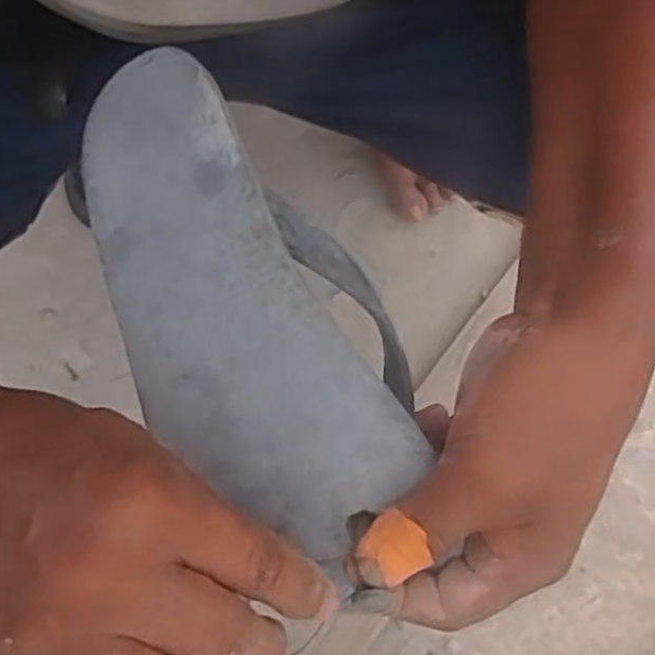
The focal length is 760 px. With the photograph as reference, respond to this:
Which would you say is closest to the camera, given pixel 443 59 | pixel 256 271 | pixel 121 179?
pixel 256 271

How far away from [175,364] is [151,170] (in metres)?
0.080

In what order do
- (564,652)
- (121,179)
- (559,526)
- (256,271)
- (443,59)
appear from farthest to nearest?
(564,652)
(443,59)
(121,179)
(256,271)
(559,526)

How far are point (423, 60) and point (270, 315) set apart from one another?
20.4 centimetres

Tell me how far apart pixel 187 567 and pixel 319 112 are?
29.8 cm

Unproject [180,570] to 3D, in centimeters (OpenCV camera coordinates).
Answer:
(-4.4, 7.3, 22.9)

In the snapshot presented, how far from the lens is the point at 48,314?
0.757 m

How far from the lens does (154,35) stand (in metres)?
0.410

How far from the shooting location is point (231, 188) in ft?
0.961

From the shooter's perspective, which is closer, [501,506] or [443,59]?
[501,506]

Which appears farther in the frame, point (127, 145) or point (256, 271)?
point (127, 145)

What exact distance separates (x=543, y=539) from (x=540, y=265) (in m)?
0.100

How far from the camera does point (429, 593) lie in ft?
0.913

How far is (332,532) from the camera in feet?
0.942

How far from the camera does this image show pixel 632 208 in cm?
26.6

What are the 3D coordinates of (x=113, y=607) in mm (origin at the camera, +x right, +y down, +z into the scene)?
(-62, 81, 221)

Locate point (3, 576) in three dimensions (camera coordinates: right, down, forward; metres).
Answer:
(-0.097, 0.074, 0.227)

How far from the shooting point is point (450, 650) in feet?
2.284

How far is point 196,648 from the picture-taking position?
0.744 ft

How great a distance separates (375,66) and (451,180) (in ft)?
0.251

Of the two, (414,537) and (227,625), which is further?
(414,537)

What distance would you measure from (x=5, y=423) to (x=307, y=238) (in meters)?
0.129

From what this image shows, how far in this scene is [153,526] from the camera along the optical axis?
0.224m
